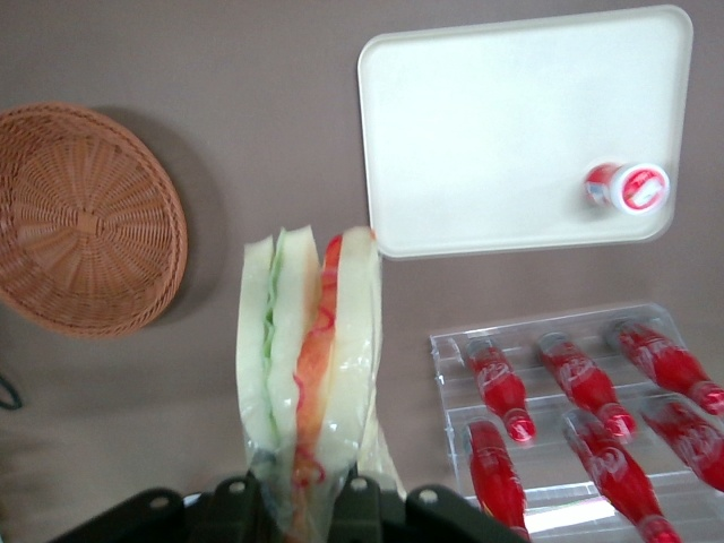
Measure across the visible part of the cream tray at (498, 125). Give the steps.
Real size ≈ 38.4 cm
Edge pixels: (363, 147), (683, 121)
Apparent size = √((683 - 363)² + (147 - 121)²) = 321 px
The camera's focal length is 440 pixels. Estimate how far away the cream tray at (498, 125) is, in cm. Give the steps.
Depth = focal length · real size / apparent size = 440 · 38.4 / 321 = 52.6 cm
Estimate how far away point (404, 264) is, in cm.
58.5
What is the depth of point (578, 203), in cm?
55.3
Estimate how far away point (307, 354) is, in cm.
14.0
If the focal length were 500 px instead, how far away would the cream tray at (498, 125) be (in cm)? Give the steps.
Depth = focal length · real size / apparent size = 500 · 38.4 / 321 = 59.8 cm
